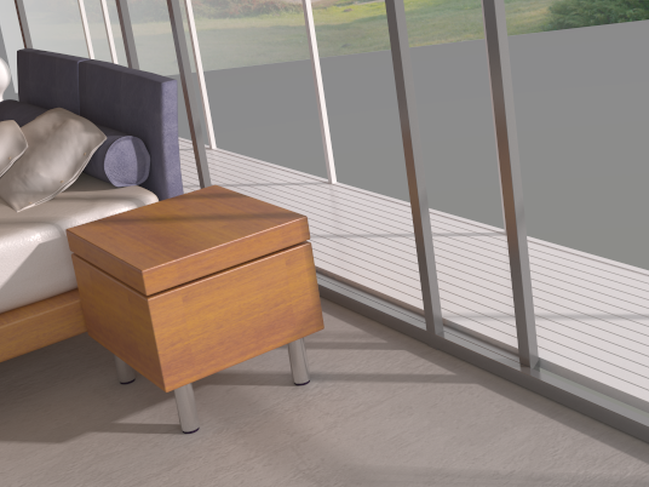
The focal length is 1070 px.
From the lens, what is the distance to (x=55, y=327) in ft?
12.2

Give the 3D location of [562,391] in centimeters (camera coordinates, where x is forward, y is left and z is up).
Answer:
(313, -69, -43)

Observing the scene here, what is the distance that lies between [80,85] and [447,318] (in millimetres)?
1929

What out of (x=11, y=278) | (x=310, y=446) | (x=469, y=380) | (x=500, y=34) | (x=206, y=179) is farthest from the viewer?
(x=206, y=179)

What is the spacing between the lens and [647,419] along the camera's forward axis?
2.90 meters

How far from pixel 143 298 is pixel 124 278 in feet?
0.43

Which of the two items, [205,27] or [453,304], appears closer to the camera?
[453,304]

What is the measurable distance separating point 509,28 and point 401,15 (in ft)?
68.7

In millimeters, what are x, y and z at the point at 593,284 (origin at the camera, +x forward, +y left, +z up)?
(3772, -954, -144)

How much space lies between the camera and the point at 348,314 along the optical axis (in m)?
4.04

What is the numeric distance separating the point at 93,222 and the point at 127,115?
2.21ft

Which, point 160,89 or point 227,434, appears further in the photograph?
point 160,89

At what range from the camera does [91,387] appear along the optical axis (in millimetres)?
3783

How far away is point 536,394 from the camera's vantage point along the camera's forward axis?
3.25 m

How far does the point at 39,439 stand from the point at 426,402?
4.01 feet

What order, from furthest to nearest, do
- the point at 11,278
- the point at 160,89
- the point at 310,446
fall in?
the point at 160,89
the point at 11,278
the point at 310,446

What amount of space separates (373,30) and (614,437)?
70.7 ft

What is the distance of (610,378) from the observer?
3.11 m

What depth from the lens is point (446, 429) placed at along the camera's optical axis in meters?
3.14

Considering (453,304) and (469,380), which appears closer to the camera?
(469,380)

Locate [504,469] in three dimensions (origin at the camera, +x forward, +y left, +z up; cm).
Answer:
(289, -48, -60)

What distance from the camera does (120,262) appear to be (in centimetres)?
324

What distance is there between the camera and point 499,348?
3.45m
